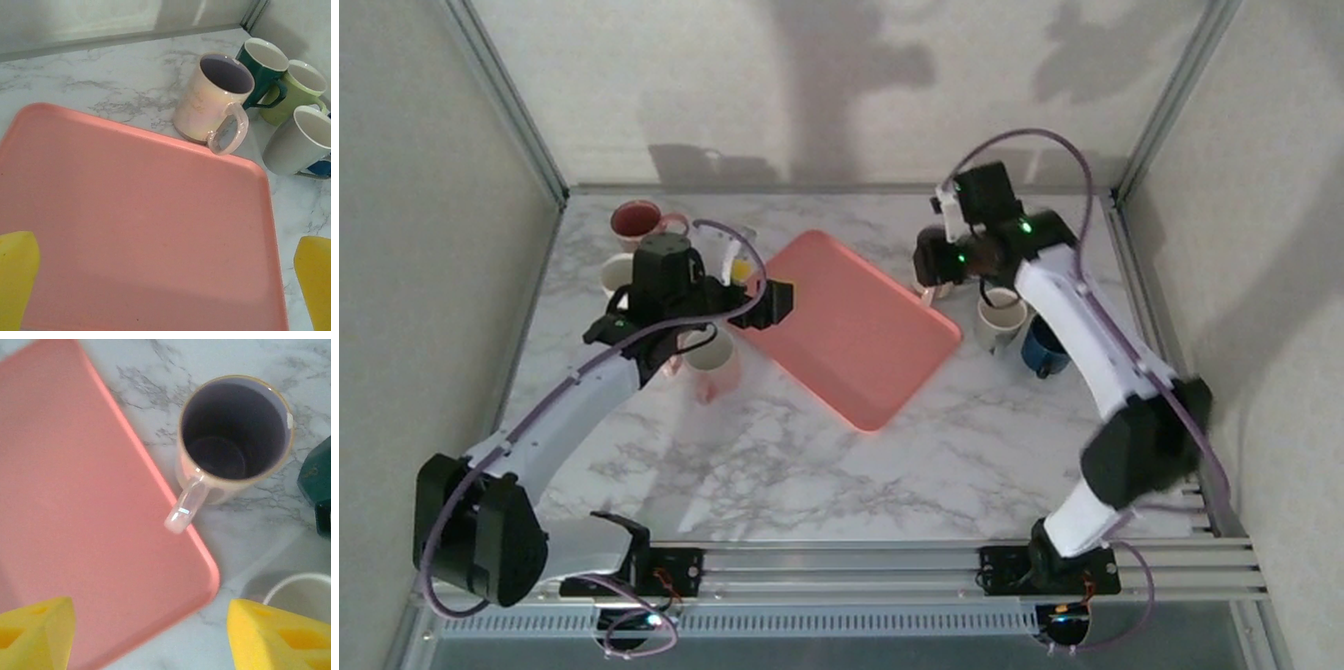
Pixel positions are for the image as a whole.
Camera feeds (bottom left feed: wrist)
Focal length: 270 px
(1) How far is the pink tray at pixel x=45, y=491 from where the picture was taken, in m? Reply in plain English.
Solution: About 0.324 meters.
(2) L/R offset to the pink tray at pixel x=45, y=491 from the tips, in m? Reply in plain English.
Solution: My estimate is 0.127 meters left.
